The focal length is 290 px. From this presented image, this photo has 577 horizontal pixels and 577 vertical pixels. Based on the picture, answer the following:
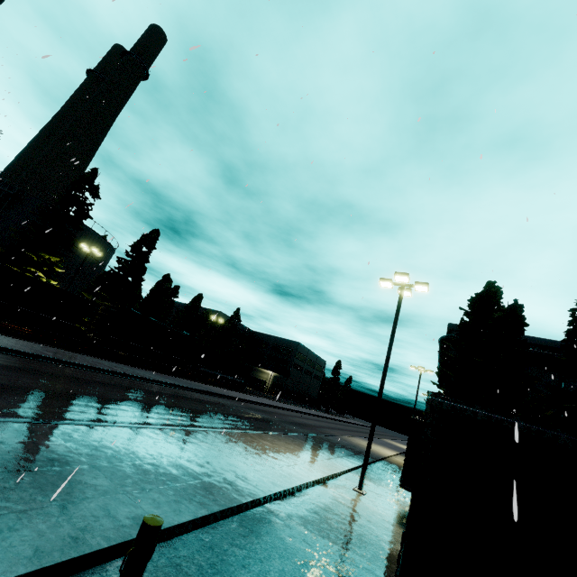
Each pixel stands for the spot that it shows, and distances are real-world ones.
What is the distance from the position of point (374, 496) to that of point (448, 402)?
10.9m

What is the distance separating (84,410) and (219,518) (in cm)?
748

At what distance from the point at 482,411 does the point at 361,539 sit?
610 cm

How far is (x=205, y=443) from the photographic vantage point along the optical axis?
1091 centimetres

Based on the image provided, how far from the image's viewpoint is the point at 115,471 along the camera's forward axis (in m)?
6.38

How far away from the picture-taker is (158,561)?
446 centimetres

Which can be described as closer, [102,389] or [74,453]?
[74,453]

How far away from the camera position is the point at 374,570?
21.0 ft

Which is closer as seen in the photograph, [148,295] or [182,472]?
[182,472]

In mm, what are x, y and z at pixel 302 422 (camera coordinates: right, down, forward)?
(1679, 16083, 34656)

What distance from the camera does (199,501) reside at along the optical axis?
249 inches

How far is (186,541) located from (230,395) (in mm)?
30075

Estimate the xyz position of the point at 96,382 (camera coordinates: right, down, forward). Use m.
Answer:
(-10.82, 5.30, 16.22)

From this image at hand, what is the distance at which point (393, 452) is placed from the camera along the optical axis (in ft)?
112

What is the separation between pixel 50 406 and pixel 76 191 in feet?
107

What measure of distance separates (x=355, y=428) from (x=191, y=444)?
2261 inches

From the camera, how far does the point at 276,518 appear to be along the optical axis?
7.20 metres

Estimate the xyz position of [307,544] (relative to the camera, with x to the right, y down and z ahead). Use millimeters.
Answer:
(438, 5772, 6516)

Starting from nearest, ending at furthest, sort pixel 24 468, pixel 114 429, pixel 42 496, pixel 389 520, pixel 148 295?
pixel 42 496, pixel 24 468, pixel 114 429, pixel 389 520, pixel 148 295

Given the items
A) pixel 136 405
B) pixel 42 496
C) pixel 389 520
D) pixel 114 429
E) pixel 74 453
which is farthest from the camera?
pixel 136 405

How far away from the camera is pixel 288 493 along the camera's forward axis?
30.3 ft

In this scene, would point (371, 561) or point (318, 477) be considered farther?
point (318, 477)

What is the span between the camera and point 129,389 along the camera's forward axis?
17.5m
